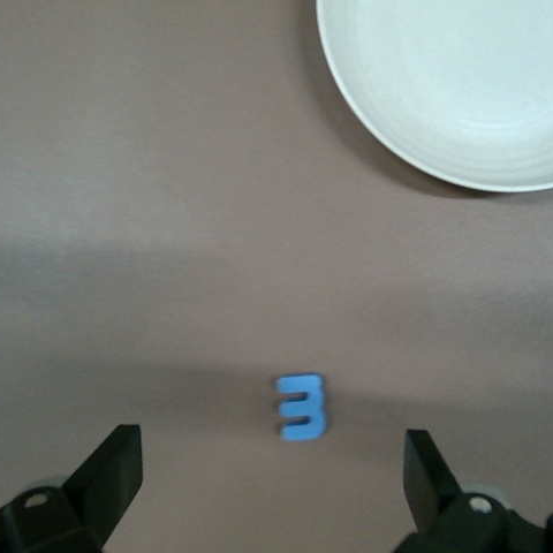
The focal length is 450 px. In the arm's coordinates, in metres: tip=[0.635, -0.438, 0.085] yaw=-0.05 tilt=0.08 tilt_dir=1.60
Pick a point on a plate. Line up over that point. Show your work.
Plate: pixel (497, 95)
Where the gripper would land: (284, 390)
Gap right in the picture ≈ 0.120 m
Gap up in the picture ≈ 0.162 m
Picture right, in the arm's axes = (cos(yaw), sin(yaw)) = (cos(-0.05), sin(-0.05)) = (0.999, -0.050)
Picture up, in the arm's axes = (-sin(yaw), cos(yaw)) = (0.050, 0.999)
Move = gap right · picture right + gap up · picture up = 0.120 · (0.999, -0.050) + 0.162 · (0.050, 0.999) = (0.128, 0.156) m
New position = tip + move = (0.635, -0.438) + (0.128, 0.156) = (0.763, -0.282) m
Length of the move = √(0.128² + 0.156²) = 0.202 m
Lined up to begin with (within 0.02 m)? 0.202 ≥ 0.02, so no
